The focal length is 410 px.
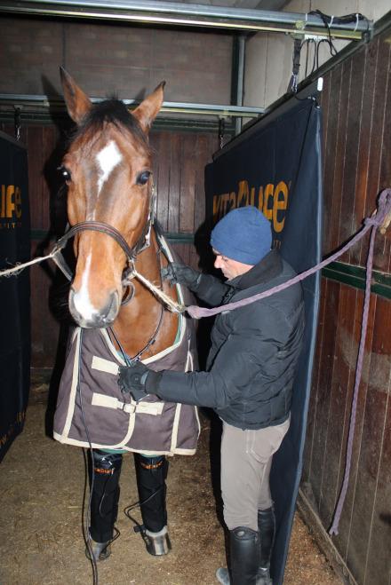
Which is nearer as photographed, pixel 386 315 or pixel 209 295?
pixel 386 315

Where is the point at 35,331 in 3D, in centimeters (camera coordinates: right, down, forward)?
(-166, 41, 422)

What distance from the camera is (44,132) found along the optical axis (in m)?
3.91

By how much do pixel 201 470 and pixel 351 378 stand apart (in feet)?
4.87

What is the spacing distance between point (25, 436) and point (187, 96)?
338cm

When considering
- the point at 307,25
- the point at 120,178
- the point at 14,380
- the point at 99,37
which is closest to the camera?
the point at 120,178

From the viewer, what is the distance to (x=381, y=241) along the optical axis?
149 centimetres

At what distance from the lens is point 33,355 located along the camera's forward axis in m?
4.25

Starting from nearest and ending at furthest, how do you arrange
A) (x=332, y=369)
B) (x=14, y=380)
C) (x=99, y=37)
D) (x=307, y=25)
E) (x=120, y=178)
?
(x=120, y=178) < (x=307, y=25) < (x=332, y=369) < (x=14, y=380) < (x=99, y=37)

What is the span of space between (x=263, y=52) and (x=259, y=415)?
296 cm

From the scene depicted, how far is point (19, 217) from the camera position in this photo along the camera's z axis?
298 centimetres

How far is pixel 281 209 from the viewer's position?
2.01 meters

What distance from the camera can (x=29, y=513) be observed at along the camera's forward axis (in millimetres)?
2303

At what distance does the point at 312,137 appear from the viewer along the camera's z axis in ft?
5.19

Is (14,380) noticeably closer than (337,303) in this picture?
No

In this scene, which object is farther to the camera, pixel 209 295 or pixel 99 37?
pixel 99 37

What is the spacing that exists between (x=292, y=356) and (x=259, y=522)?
82cm

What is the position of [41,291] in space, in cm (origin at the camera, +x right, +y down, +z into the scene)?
(-157, -1, 415)

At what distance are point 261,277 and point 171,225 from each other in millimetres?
2861

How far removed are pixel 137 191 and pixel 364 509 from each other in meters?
1.52

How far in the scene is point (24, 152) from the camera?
120 inches

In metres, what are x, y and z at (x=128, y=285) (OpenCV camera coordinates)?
(-0.24, -0.03, 1.47)

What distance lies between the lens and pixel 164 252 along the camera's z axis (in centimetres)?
195
